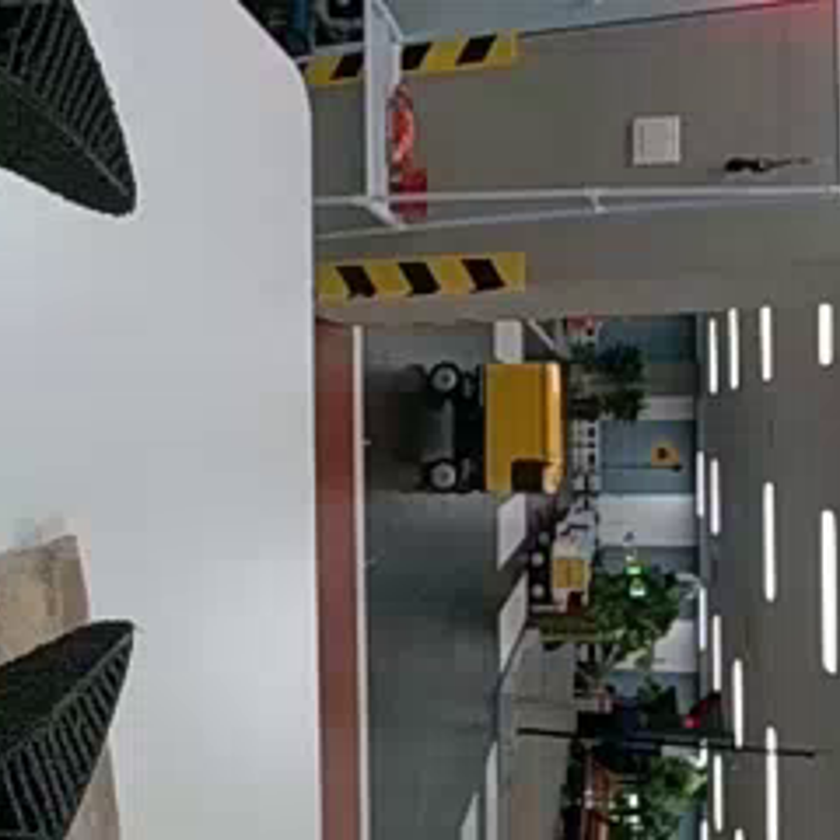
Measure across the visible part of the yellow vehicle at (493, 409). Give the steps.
Physical span ≈ 69.4 cm
Endpoints: (493, 365), (493, 491)
Span in the image = 491 - 365 = 126 px
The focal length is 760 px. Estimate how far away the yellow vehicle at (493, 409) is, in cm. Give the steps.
Depth = focal length · physical span / span in the image = 760 · 69.4 / 126 = 418.6 cm
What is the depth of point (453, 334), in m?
5.118
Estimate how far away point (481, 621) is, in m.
5.842
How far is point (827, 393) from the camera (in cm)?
604.7
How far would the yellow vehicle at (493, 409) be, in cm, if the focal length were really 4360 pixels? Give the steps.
Depth = focal length · physical span / span in the image = 4360 · 69.4 / 126 = 2401.5 cm
